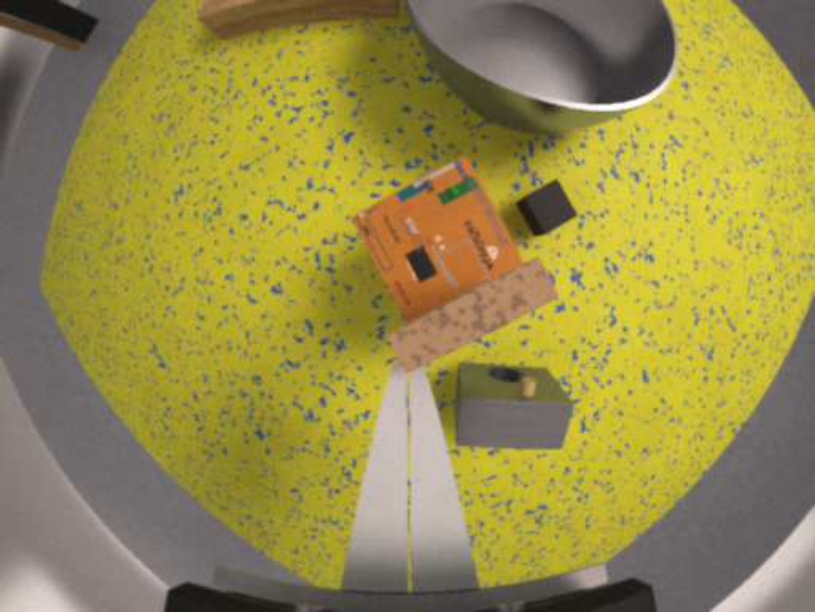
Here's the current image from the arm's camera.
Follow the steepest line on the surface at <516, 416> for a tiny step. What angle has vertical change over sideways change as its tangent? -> 0°
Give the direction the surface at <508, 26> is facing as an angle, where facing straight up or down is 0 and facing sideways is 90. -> 0°
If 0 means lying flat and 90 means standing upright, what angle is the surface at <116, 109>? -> 0°
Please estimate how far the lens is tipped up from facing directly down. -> 12°
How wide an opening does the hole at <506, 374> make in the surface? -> 3.1 centimetres
